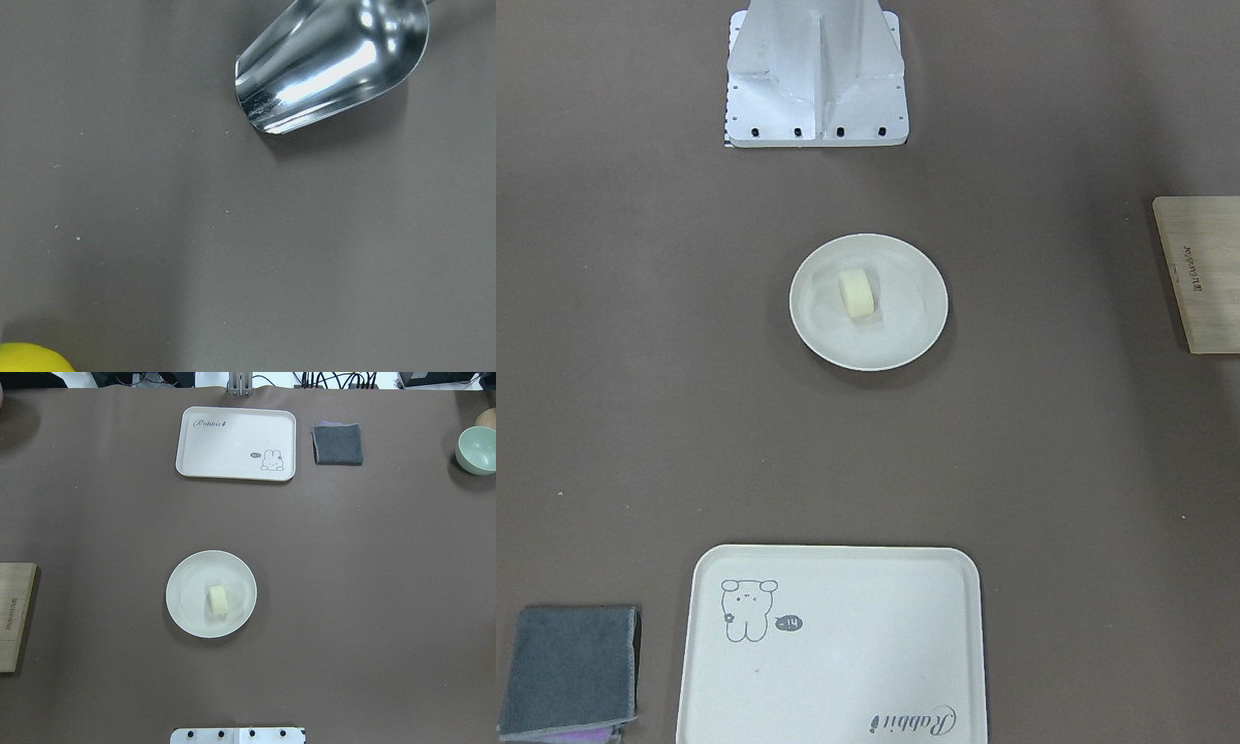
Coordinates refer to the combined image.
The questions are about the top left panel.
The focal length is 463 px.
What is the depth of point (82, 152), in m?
0.367
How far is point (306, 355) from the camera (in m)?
0.360
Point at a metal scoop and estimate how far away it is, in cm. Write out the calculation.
Position in the image: (336, 53)
Endpoints: (236, 86), (428, 4)
Size in pixels = sqrt((428 - 236)**2 + (86 - 4)**2) = 209 px
Physical size ~ 14.9 cm
Distance from the camera = focal length * physical size / size in pixels = 463 * 14.9 / 209 = 33.0 cm
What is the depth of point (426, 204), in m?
0.366
